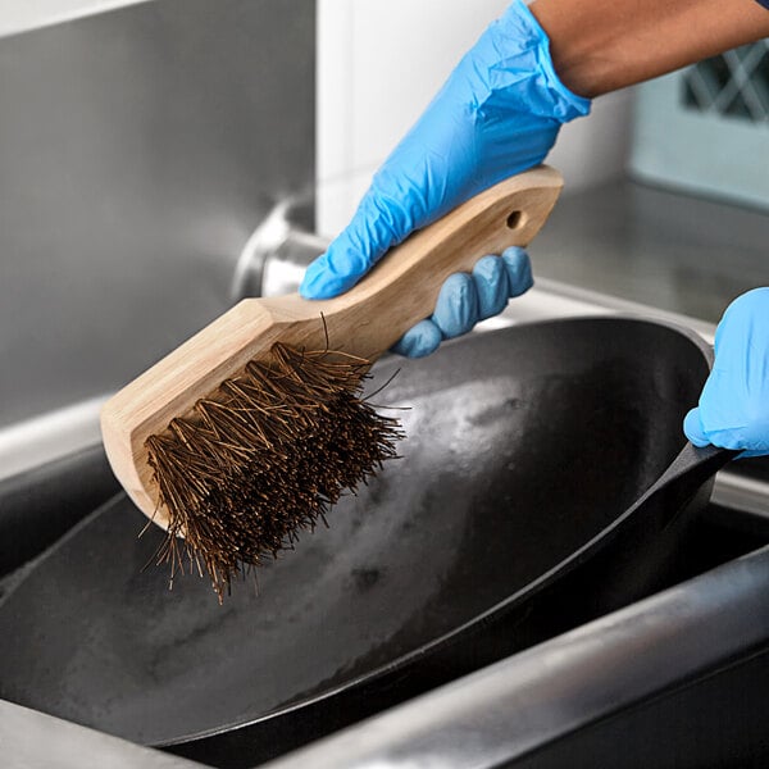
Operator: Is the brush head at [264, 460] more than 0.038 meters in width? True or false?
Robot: True
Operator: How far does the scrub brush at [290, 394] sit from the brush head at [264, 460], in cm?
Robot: 2.9 centimeters
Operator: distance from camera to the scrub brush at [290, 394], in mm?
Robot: 840 millimeters
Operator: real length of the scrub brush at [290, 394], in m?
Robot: 0.212 meters
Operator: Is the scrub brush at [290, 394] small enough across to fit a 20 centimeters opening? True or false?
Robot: True
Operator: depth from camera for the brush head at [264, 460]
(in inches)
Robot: 32.8 inches
